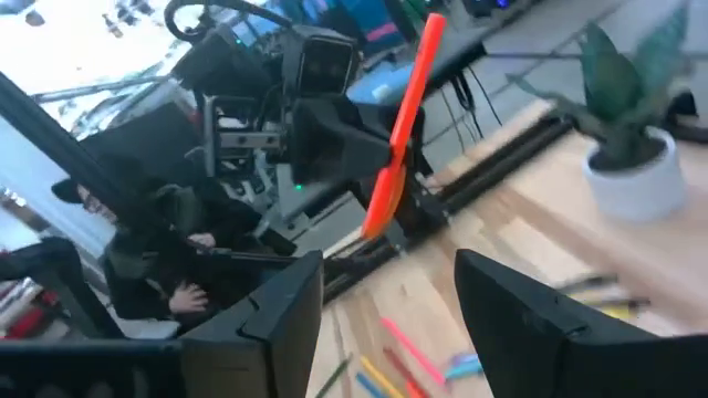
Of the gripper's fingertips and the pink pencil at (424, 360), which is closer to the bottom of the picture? The pink pencil at (424, 360) is closer to the bottom edge than the gripper's fingertips.
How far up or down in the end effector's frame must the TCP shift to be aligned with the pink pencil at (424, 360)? You'd move 31.2 centimetres down.
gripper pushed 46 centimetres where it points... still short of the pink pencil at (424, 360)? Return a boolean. False
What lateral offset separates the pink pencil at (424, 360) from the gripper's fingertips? About 8.1 centimetres right, I think.
